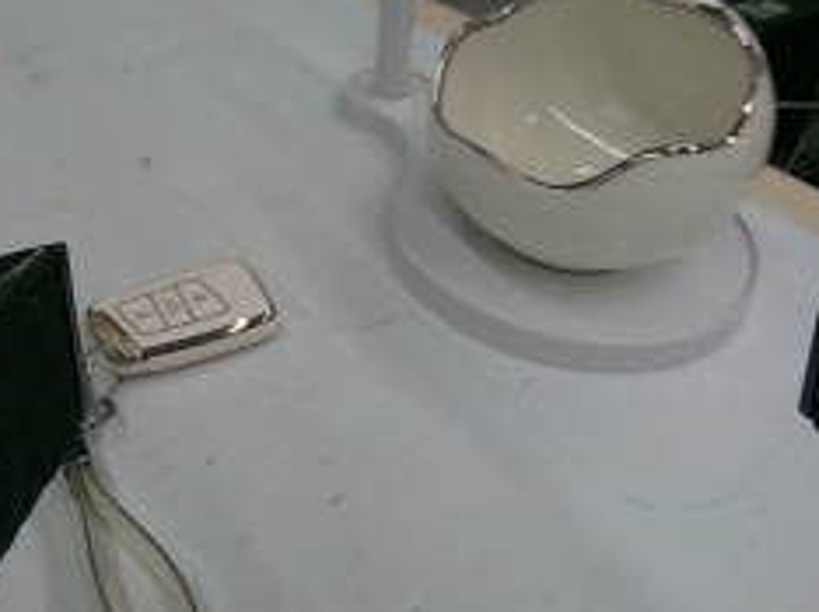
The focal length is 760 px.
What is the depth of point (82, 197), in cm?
36.9
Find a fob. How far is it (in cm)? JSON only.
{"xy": [183, 312], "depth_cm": 28.8}
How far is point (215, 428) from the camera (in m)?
0.264
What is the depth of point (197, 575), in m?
0.221
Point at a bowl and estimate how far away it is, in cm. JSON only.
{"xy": [600, 117], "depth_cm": 35.6}
